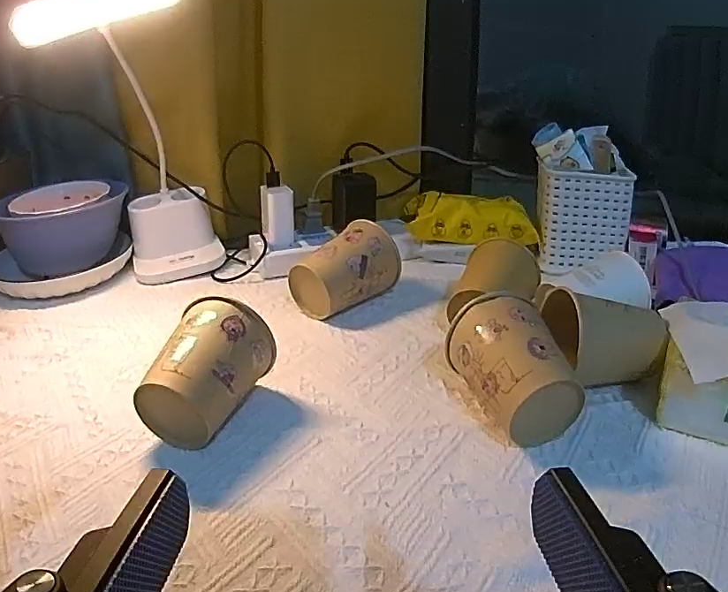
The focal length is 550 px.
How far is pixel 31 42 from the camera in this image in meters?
0.374

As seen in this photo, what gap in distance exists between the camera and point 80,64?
0.518 metres

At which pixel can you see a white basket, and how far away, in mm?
(585,213), 529 mm

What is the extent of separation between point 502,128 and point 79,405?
563mm

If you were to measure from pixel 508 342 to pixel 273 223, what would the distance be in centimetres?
31.9

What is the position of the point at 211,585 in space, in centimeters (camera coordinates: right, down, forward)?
(-7.2, 13.5, 22.3)

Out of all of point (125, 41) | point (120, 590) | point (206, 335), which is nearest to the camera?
point (120, 590)

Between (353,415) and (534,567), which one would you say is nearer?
(534,567)

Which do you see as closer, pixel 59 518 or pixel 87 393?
pixel 59 518

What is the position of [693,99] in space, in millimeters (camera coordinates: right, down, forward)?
(512, -314, 697)

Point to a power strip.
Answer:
[298,253]

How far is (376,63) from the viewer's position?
54.8cm

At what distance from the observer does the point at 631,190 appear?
0.510 metres

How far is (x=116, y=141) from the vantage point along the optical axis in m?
0.564

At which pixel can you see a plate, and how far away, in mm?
(62,285), 485 mm

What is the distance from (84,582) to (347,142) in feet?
1.849

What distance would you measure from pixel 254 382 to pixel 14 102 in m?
0.529

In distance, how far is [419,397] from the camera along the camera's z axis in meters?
0.368

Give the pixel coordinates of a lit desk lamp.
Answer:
(94,3)

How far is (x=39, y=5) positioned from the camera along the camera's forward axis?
347 millimetres

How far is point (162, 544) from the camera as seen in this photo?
9.4cm
